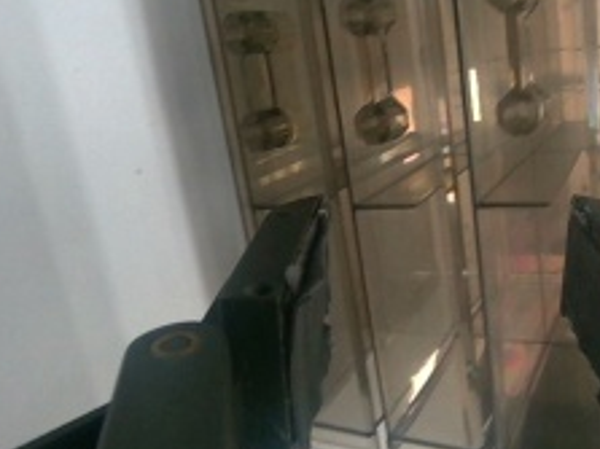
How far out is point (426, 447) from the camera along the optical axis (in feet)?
0.555

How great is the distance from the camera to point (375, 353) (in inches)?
6.64

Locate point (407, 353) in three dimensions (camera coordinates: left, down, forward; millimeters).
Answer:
(-30, 36, 162)

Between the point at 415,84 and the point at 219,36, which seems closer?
the point at 415,84

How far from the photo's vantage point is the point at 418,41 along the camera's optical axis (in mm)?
133

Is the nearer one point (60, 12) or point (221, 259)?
point (60, 12)

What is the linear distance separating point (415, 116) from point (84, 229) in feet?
0.263

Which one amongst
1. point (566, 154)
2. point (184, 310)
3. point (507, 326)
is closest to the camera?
point (566, 154)

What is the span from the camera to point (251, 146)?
0.523 feet

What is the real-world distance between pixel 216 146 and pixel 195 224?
0.023m

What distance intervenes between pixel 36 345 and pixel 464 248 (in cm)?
9.8

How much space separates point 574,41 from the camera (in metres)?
0.115

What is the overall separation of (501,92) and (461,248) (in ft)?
0.132

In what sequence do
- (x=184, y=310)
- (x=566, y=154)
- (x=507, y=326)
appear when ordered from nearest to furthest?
1. (x=566, y=154)
2. (x=507, y=326)
3. (x=184, y=310)

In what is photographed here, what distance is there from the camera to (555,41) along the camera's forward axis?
4.60 inches

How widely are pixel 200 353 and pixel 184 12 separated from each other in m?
0.116

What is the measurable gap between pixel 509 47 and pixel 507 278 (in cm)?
5.5

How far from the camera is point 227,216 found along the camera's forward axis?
17.6 cm

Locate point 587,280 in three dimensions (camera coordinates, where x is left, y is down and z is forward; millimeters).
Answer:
(-46, 9, 87)

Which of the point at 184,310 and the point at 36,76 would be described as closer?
the point at 36,76

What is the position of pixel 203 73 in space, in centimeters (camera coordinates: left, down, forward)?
(2.6, -4.2, 16.7)

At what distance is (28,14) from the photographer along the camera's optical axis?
0.129 metres

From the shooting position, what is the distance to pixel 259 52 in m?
0.154
